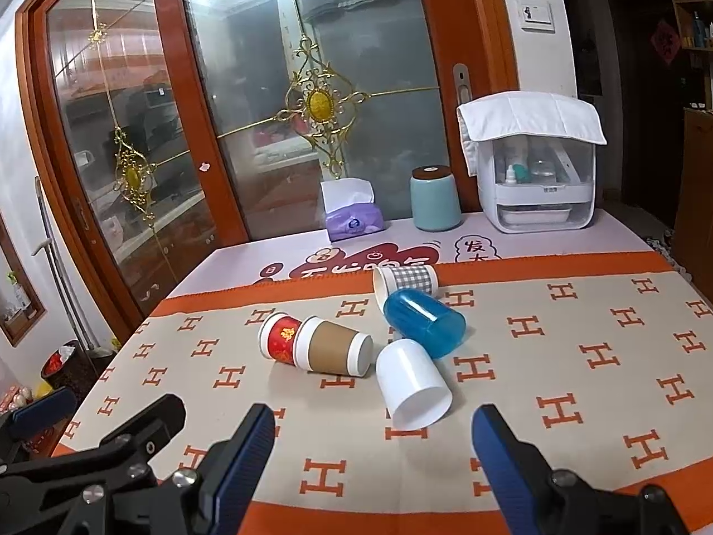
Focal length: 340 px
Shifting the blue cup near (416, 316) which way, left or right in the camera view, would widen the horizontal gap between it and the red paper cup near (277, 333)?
right
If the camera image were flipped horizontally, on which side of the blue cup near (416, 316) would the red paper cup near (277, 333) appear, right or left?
right
